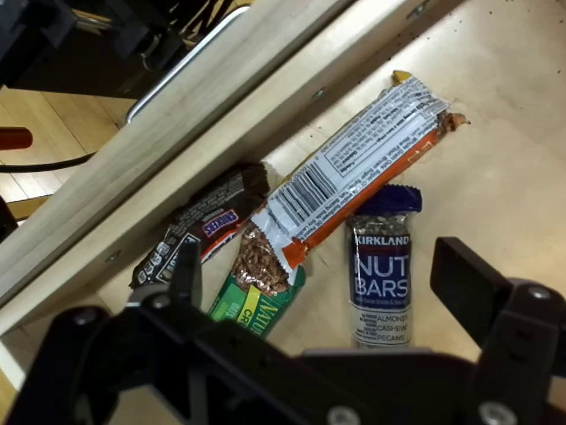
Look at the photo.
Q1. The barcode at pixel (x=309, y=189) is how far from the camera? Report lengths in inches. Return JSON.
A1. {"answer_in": 9.5}

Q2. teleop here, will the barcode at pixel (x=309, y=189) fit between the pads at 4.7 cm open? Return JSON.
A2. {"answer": true}

